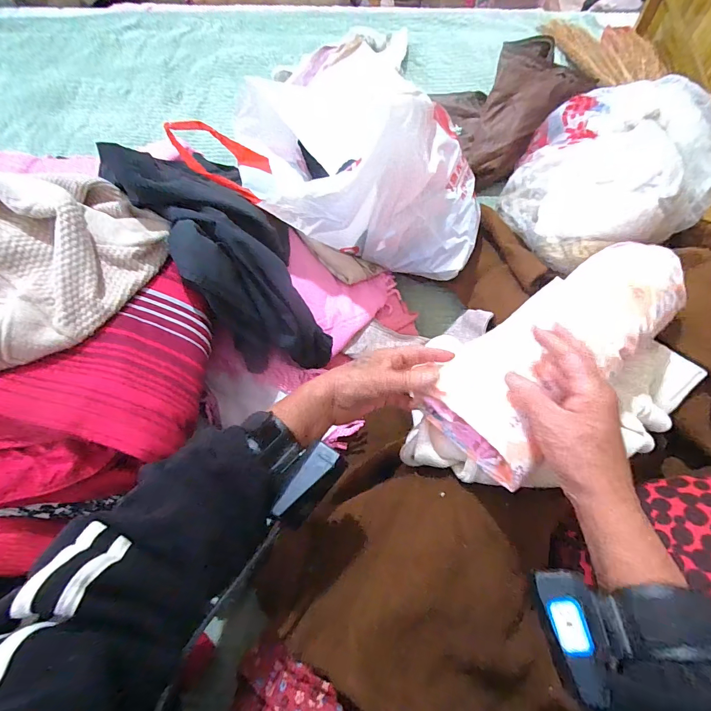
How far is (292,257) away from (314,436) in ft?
1.020

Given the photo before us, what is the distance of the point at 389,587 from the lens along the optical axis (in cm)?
33.6

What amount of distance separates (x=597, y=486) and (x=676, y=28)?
3.559 feet

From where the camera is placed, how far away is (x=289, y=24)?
1.051 m

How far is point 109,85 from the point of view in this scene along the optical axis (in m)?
0.934

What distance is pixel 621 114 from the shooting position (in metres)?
0.539

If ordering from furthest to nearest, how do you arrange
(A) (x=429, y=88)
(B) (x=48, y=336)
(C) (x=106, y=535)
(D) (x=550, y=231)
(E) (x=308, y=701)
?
(A) (x=429, y=88)
(D) (x=550, y=231)
(B) (x=48, y=336)
(E) (x=308, y=701)
(C) (x=106, y=535)

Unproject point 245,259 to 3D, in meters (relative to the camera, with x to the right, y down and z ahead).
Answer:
(-0.122, -0.106, 0.421)

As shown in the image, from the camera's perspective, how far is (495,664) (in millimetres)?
359

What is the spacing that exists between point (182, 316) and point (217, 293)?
4.5 centimetres

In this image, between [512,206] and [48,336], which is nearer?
[48,336]

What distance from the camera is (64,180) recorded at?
42.2 cm

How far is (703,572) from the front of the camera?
36.5cm

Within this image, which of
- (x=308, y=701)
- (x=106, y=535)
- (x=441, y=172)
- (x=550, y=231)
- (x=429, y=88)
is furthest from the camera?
(x=429, y=88)

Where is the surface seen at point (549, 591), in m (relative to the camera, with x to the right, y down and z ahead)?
(0.127, 0.155, 0.251)

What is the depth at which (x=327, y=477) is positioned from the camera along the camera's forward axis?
12.41 inches

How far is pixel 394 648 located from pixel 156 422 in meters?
0.292

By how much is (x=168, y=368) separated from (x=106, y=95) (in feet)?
3.067

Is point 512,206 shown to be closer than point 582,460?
No

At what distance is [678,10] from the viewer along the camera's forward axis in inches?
31.81

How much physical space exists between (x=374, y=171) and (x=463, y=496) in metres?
0.372

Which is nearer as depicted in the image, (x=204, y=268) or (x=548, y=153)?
(x=204, y=268)

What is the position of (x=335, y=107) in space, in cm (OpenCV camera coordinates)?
(-3.2, -39.0, 60.1)
